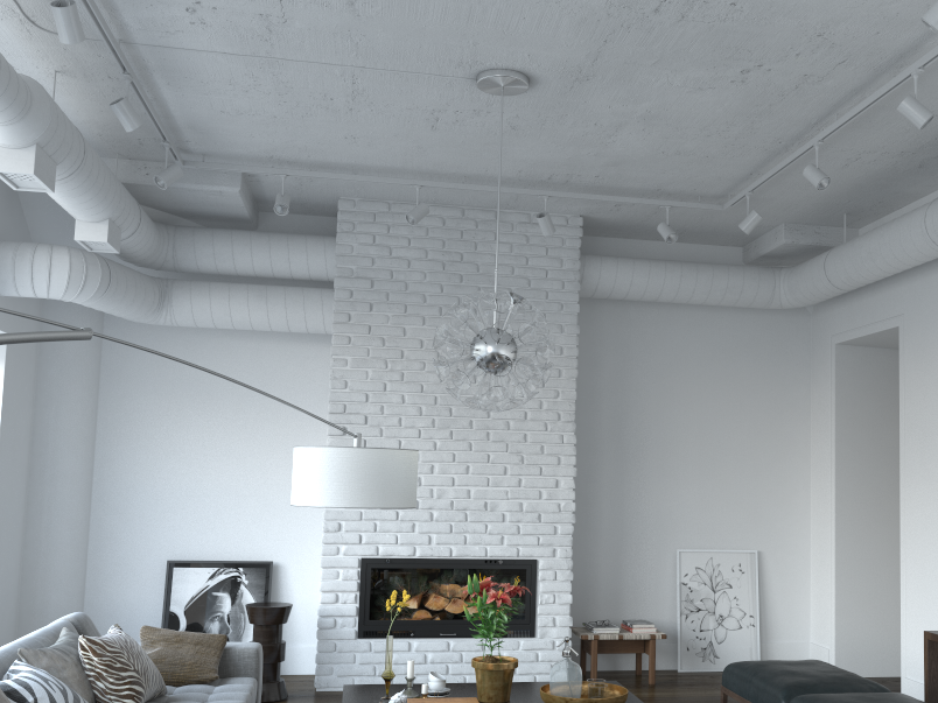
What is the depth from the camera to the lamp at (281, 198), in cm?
613.6
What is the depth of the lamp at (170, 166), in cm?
562.8
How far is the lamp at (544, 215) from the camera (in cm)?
645.8
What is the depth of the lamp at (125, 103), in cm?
466.3
